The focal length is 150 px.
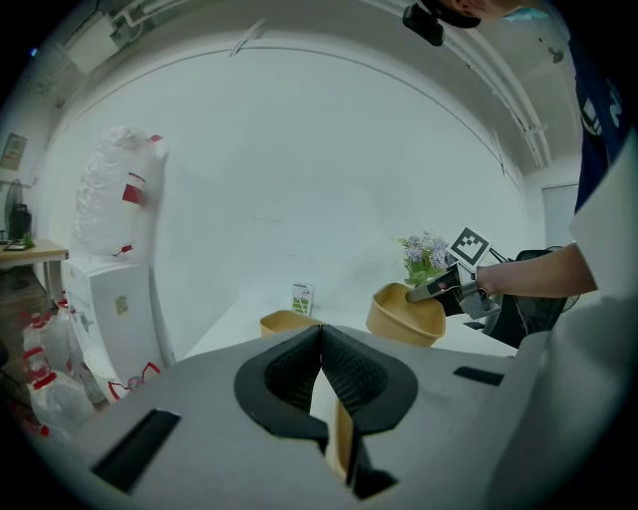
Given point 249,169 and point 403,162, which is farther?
point 403,162

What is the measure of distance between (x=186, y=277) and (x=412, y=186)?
105.8 cm

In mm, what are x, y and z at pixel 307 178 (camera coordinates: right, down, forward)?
(-45, -286, 536)

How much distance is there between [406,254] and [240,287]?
58.9 centimetres

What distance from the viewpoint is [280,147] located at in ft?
1.675

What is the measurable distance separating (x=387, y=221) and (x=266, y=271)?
20.70 inches

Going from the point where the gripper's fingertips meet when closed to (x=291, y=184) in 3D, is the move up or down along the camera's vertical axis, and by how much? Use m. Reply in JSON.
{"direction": "up", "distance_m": 0.312}

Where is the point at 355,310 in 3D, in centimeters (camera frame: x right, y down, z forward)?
(14.7, 23.1, 58.7)

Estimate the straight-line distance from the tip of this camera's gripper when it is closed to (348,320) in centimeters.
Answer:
43.7

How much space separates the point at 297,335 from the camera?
0.092 m

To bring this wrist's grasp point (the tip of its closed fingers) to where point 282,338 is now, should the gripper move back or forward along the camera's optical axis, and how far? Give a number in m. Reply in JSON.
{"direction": "back", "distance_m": 0.023}

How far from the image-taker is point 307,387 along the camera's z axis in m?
0.083

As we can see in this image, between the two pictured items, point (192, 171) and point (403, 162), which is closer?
point (192, 171)

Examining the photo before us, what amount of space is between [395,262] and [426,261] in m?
0.218

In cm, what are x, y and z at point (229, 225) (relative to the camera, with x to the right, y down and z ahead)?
(-32.9, -10.4, 50.1)

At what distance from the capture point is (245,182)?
1.639 ft

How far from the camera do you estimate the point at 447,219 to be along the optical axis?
26.28 inches

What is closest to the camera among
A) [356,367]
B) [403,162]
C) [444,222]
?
[356,367]

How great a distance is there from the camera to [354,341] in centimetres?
8.2

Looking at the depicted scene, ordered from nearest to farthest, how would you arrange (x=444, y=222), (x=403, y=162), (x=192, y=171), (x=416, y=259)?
(x=416, y=259) < (x=192, y=171) < (x=403, y=162) < (x=444, y=222)

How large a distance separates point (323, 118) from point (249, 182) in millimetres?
433

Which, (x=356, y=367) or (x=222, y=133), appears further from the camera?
(x=222, y=133)

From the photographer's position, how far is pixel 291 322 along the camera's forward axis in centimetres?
39.7

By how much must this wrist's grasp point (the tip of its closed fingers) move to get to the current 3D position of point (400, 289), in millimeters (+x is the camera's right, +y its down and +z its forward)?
(165, 23, 187)

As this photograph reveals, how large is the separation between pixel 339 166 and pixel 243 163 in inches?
14.76

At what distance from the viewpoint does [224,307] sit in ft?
1.688

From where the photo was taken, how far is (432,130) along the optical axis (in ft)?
2.080
